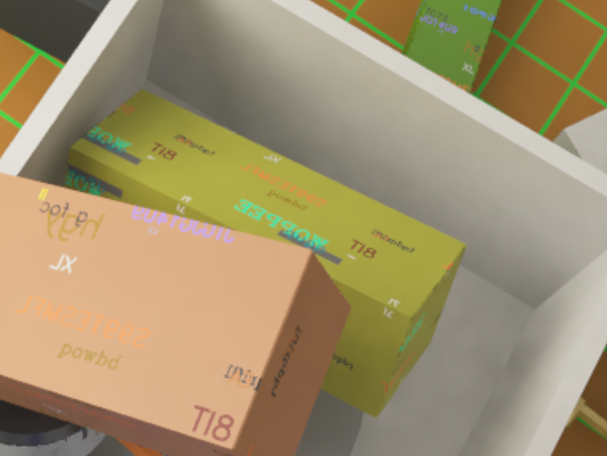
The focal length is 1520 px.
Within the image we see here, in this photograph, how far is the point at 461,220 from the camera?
887mm

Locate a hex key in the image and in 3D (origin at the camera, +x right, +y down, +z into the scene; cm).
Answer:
[603, 428], at (17.8, 11.9, 91.6)

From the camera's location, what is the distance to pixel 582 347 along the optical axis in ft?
2.47

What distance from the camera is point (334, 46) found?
793 millimetres

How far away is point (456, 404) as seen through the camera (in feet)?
2.98

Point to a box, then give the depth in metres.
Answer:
[140, 326], 0.665 metres

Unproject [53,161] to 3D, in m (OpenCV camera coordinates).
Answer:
(-0.132, -0.035, 0.797)

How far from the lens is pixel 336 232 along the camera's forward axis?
771mm

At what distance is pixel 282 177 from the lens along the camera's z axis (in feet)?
2.62

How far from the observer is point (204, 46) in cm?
86.5

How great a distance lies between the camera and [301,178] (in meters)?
0.80
